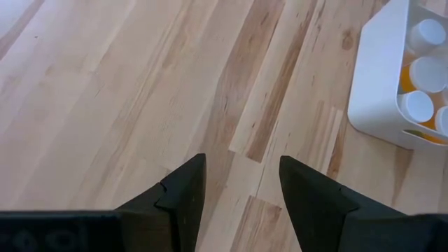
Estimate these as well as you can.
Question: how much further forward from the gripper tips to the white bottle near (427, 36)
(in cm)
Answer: 19.4 cm.

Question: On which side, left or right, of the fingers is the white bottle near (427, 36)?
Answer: Right.

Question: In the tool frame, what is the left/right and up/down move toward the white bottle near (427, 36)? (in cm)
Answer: Right by 23.0 cm, up by 6.7 cm.

